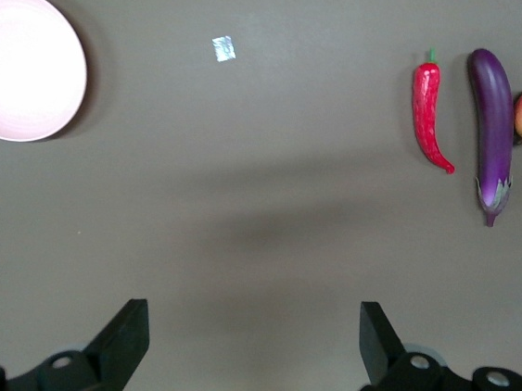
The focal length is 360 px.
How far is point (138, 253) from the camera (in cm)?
54.9
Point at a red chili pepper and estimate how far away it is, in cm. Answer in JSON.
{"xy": [429, 114], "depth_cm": 47.7}
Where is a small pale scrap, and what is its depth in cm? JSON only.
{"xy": [223, 48], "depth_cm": 48.5}
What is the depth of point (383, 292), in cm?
55.8
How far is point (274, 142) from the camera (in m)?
0.511
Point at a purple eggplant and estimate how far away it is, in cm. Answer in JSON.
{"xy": [491, 131], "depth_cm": 47.8}
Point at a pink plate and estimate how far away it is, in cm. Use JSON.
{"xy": [22, 61], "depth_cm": 48.1}
